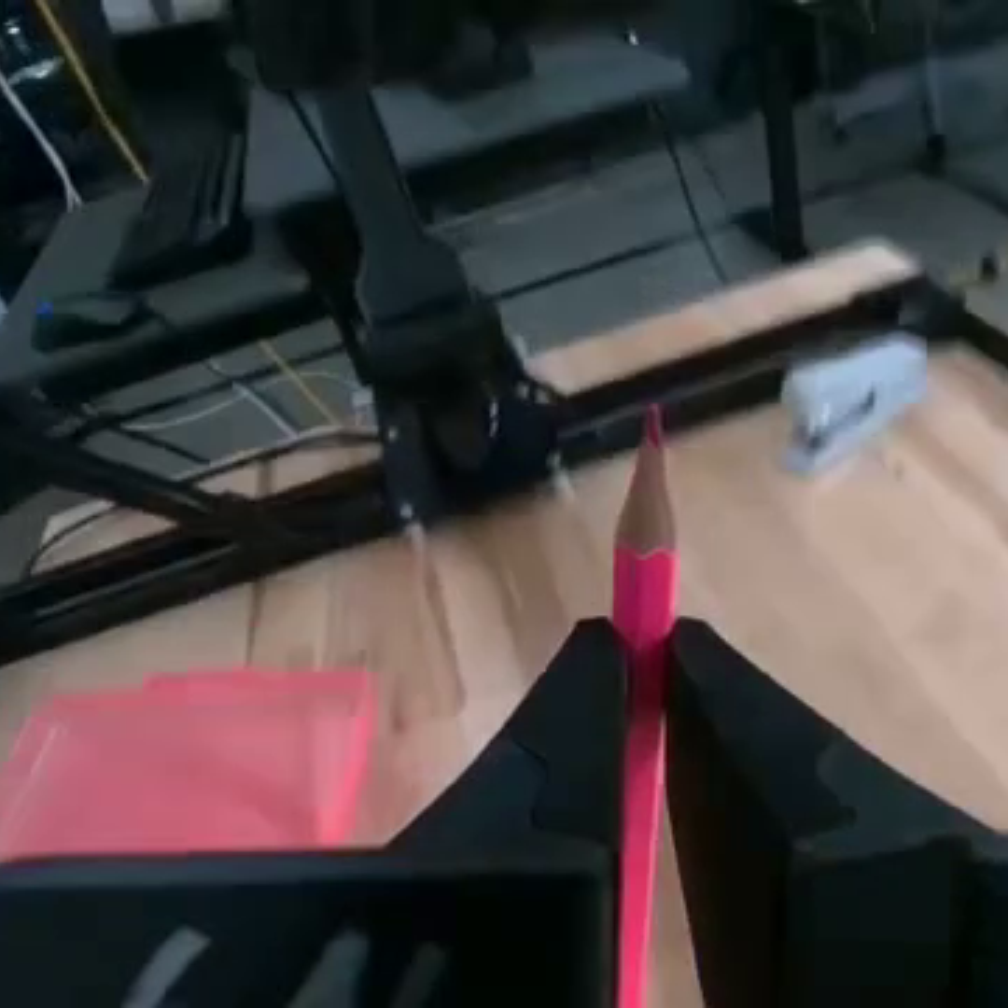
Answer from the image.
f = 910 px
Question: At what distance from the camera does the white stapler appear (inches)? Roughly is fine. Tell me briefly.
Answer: About 23 in from the camera.

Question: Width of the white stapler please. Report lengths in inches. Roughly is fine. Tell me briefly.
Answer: Close to 2 in.

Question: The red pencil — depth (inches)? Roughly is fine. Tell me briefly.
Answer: 4 in or so.

